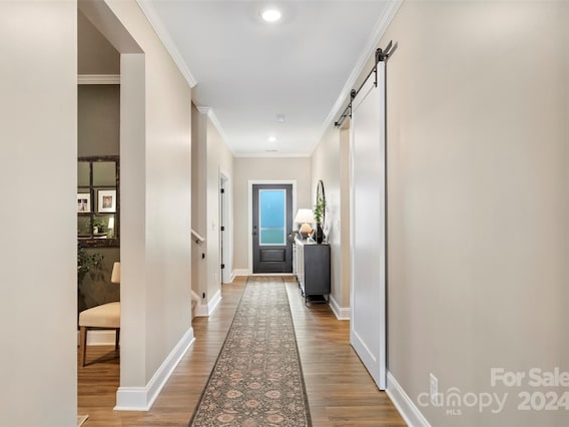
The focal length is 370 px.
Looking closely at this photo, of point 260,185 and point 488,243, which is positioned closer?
point 488,243

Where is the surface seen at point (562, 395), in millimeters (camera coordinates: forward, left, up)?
(1081, -788, -516)

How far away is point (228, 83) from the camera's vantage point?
12.2 feet

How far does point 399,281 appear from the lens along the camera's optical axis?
7.78 feet

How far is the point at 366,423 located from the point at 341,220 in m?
2.53

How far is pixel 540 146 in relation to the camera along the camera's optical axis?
115 cm

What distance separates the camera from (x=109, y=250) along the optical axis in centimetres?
360

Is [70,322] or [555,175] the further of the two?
[70,322]

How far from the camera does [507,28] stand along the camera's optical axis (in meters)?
1.30

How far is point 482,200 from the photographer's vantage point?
1447mm

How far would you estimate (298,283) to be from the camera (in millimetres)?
6819

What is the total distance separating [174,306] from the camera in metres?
3.05

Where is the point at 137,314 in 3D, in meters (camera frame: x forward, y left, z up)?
(2.37, 0.95, -0.65)

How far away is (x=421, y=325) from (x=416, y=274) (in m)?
0.27

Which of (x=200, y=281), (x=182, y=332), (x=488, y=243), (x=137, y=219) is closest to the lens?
(x=488, y=243)

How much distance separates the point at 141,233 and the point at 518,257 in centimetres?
202

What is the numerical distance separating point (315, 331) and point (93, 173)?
2.79 meters

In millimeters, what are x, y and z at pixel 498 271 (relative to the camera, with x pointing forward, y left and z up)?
(1365, -770, -208)

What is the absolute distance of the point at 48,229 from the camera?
1.36 m

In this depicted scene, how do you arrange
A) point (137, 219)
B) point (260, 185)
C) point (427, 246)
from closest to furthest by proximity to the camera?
point (427, 246) < point (137, 219) < point (260, 185)

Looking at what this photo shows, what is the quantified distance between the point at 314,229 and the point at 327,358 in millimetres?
3638

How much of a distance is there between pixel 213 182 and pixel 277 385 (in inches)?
129

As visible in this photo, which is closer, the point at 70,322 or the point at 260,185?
the point at 70,322
